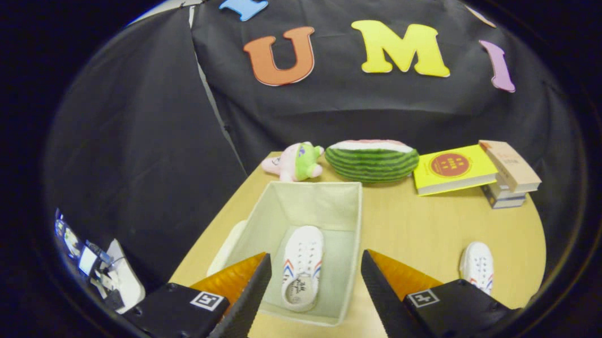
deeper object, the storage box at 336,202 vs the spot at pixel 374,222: the spot at pixel 374,222
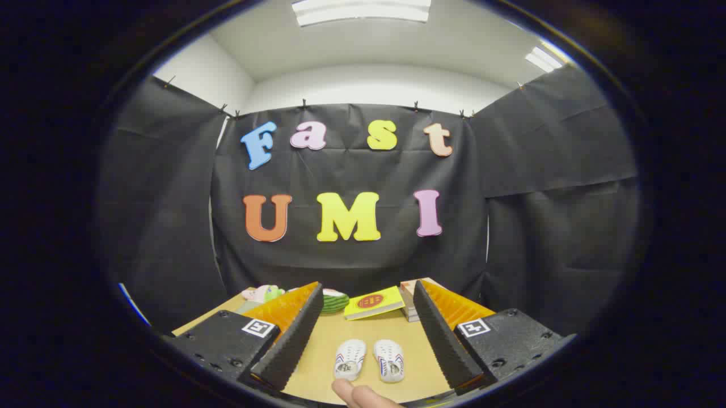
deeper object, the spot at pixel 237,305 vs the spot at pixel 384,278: the spot at pixel 384,278
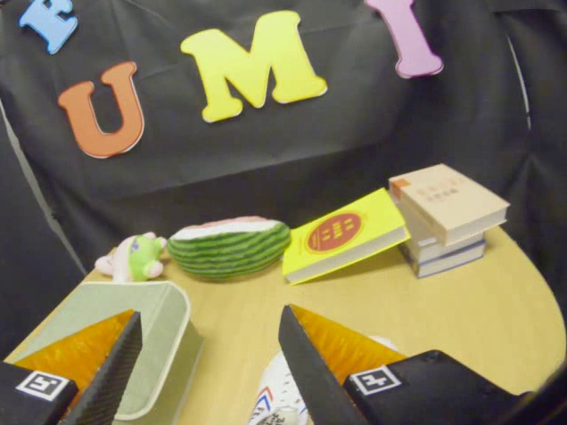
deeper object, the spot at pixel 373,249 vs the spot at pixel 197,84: the spot at pixel 197,84
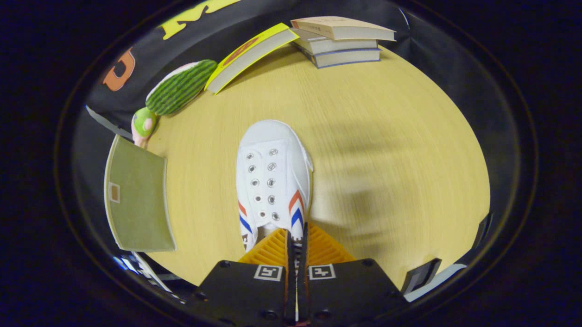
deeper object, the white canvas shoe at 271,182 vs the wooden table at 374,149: the wooden table
